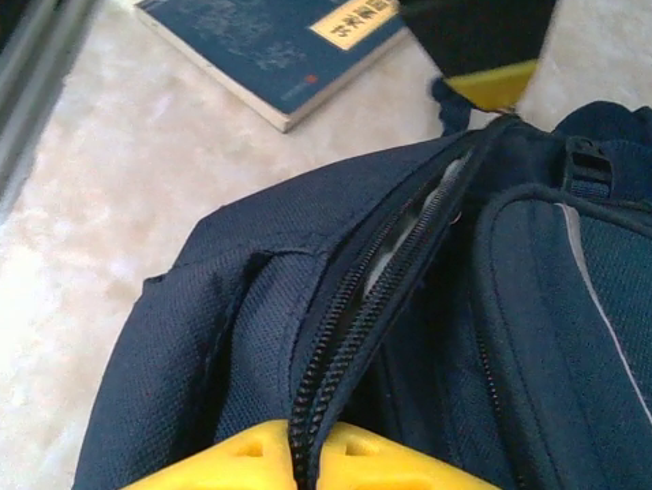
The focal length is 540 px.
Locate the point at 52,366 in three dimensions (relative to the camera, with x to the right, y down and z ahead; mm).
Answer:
(-121, 54, 228)

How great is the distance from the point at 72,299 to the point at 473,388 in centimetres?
18.4

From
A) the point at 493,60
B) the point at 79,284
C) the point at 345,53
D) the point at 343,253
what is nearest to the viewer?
the point at 343,253

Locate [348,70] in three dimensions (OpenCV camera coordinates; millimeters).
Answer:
(14, -113, 351)

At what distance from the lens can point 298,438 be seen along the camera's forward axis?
0.082 meters

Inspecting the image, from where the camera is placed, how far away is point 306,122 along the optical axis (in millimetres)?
336

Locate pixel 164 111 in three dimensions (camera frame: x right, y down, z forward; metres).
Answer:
(-0.096, -0.079, 0.312)

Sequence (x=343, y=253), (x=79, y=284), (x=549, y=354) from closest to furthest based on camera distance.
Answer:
(x=343, y=253) < (x=549, y=354) < (x=79, y=284)

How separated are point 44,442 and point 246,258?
16.1 cm

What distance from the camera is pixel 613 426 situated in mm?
152

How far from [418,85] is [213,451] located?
34.3 cm

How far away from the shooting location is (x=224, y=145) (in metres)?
0.311

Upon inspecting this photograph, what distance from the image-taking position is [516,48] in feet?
0.670

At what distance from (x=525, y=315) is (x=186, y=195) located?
0.626 feet

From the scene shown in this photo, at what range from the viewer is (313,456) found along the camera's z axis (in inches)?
3.08

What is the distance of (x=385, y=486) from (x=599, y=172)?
0.238 meters

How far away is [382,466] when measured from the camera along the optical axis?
0.245ft

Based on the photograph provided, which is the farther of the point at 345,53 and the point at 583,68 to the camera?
the point at 583,68

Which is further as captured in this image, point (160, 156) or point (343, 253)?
point (160, 156)

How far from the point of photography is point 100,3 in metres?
0.341

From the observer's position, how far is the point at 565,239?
7.22 inches

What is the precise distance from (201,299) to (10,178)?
0.705 feet

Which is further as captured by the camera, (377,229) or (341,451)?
(377,229)
